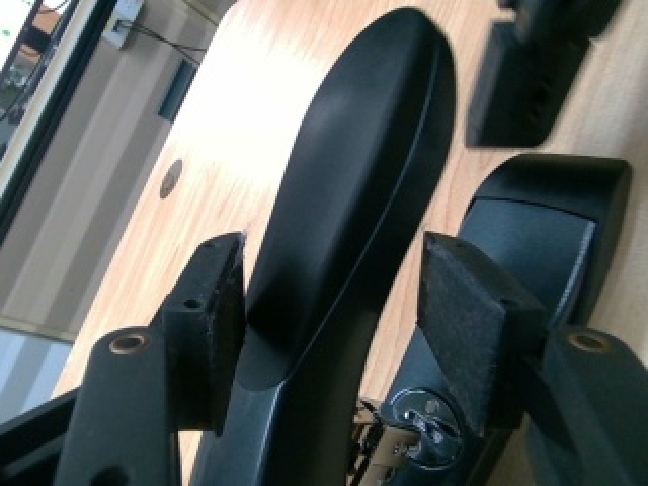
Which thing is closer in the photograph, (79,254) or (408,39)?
(408,39)

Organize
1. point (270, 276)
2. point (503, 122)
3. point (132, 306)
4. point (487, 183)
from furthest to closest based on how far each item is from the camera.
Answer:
point (132, 306) > point (487, 183) > point (503, 122) > point (270, 276)

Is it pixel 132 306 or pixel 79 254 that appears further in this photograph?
pixel 79 254

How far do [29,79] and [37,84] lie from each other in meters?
0.176

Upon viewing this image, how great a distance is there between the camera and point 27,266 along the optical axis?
50.17 inches

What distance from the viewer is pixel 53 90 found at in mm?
1023

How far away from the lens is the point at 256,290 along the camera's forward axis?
98 mm

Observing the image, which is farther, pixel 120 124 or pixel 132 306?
pixel 120 124

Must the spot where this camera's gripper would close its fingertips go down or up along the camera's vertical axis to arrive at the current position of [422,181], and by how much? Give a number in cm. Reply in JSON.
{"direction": "up", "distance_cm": 1.9}

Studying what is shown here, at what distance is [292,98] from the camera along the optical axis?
0.346 m

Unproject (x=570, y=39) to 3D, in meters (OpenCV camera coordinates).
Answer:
(0.062, -0.051, 0.115)

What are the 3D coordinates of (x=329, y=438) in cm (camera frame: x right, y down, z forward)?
(0.1, 4.0, 9.0)

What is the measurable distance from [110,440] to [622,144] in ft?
0.582

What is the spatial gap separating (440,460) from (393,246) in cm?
9.6

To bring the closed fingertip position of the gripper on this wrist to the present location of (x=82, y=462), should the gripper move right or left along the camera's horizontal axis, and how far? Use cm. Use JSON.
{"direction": "left", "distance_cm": 2.6}

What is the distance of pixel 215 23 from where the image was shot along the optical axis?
1.517 meters

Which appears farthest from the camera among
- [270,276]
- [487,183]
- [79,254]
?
[79,254]

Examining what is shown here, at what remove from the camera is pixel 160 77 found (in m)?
1.484

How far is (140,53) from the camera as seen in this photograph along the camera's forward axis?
1436mm

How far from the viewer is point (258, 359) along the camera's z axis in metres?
0.091

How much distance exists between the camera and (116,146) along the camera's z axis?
142.2 cm

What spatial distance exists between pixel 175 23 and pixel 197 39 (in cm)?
8.7

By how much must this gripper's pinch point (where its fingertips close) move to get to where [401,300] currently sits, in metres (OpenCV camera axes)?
(0.034, 0.019, 0.088)

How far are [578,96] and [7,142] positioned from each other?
1.808 m

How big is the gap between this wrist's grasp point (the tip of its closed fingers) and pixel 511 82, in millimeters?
77

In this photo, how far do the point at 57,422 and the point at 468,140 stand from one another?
138 mm

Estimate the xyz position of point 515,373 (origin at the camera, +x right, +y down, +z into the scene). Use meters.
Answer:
(0.031, 0.021, 0.073)
